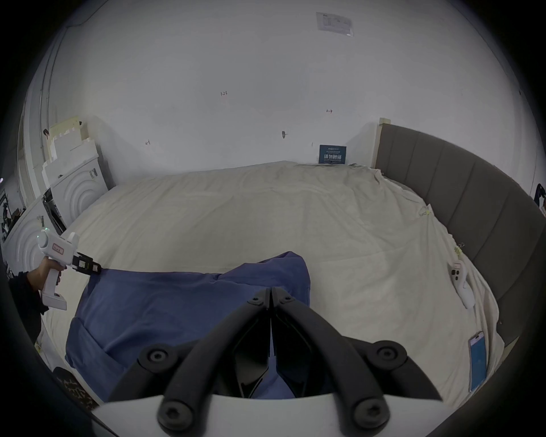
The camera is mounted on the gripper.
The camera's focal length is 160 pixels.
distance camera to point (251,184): 663 mm
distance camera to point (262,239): 399 mm
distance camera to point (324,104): 753 mm
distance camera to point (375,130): 801 mm
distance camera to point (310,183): 639 mm
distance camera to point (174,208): 540 mm
